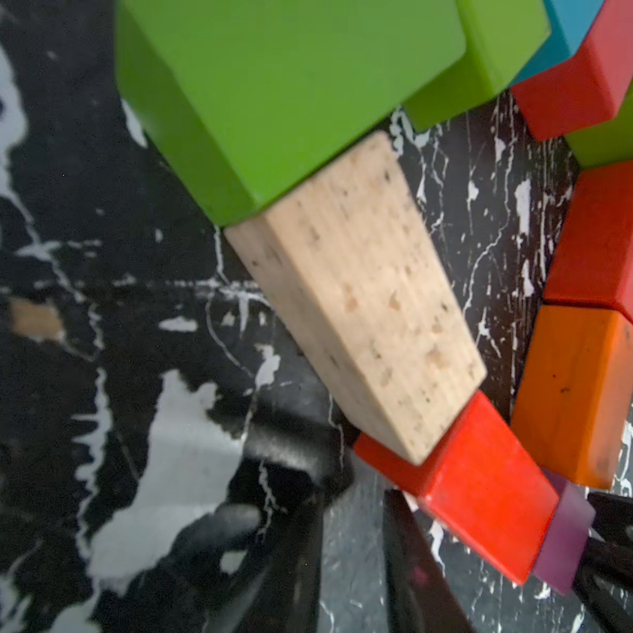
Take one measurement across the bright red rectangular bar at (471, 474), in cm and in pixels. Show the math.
Physical span ~ 3.0 cm
Edge pixels: (435, 518), (509, 429)
Span in the image = sqrt((509 - 435)**2 + (518 - 429)**2) = 116 px
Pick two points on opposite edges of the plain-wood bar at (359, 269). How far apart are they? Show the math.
Physical span ~ 5.8 cm
Edge pixels: (303, 182), (456, 418)
Span in the image = sqrt((456 - 303)**2 + (418 - 182)**2) = 281 px
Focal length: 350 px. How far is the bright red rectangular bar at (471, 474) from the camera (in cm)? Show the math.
Distance from the camera = focal length * physical span / span in the image = 350 * 3.0 / 116 = 9.1 cm
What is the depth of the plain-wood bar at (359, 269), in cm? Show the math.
Distance from the camera = focal length * physical span / span in the image = 350 * 5.8 / 281 = 7.2 cm
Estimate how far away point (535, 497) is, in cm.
10.3
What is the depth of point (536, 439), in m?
0.13
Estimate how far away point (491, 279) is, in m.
0.13
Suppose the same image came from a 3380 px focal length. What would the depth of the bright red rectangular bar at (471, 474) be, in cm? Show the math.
Distance from the camera = focal length * physical span / span in the image = 3380 * 3.0 / 116 = 87.4 cm
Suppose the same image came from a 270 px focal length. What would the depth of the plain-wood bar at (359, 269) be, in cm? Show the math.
Distance from the camera = focal length * physical span / span in the image = 270 * 5.8 / 281 = 5.6 cm
